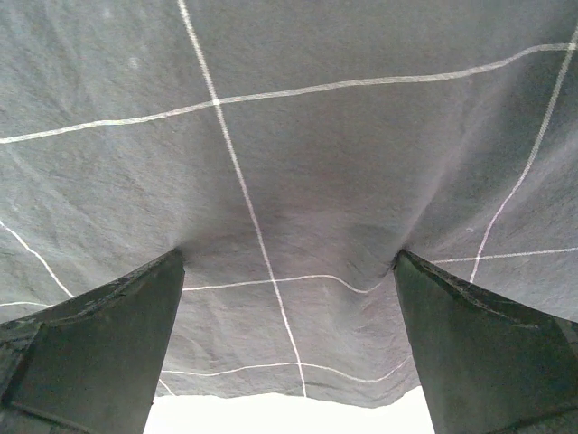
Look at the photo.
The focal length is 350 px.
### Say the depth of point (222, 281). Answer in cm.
16.2 cm

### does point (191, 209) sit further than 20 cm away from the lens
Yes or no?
no

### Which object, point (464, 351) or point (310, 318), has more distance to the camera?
point (310, 318)

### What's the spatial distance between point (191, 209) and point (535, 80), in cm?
11.4 cm

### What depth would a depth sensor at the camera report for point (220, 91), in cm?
9.8 cm

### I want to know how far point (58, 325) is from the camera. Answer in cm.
7.4 cm

